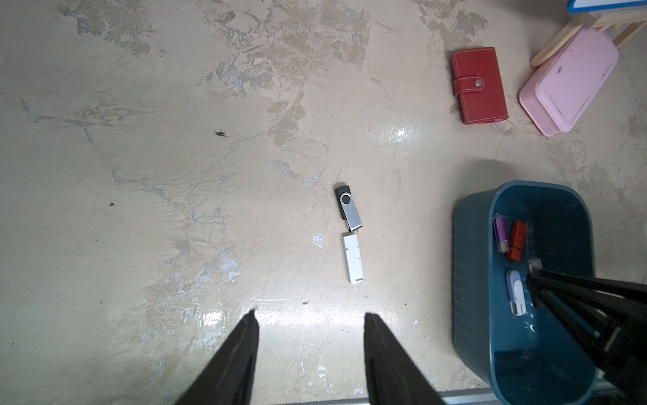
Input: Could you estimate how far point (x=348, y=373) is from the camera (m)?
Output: about 0.275 m
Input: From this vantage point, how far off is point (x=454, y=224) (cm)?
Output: about 31.7 cm
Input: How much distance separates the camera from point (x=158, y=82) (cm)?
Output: about 25.9 cm
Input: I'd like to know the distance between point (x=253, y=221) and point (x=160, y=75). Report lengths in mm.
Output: about 190 mm
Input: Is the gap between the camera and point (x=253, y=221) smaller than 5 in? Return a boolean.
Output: false
